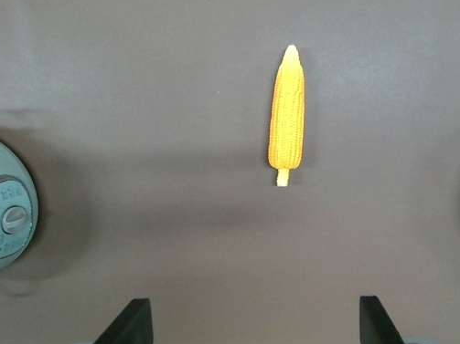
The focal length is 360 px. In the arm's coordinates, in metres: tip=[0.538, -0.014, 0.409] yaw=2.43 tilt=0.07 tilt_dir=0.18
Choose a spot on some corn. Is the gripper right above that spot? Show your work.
Corn: at (287, 123)
Where the gripper would land: (281, 170)
Error right in the picture ≈ 0.010 m
Error up in the picture ≈ 0.069 m
Picture right, in the arm's axes = (cos(yaw), sin(yaw)) = (cos(2.43), sin(2.43)) = (-0.757, 0.653)
Picture up, in the arm's axes = (-sin(yaw), cos(yaw)) = (-0.653, -0.757)
Move = error right × picture right + error up × picture up = 0.010 × (-0.757, 0.653) + 0.069 × (-0.653, -0.757) = (-0.053, -0.046) m
Target = tip + move = (0.538, -0.014) + (-0.053, -0.046) = (0.485, -0.060) m
Length of the move = √((-0.053)² + (-0.046)²) = 0.070 m
Lined up (within 0.02 m)? 0.070 ≥ 0.02, so no
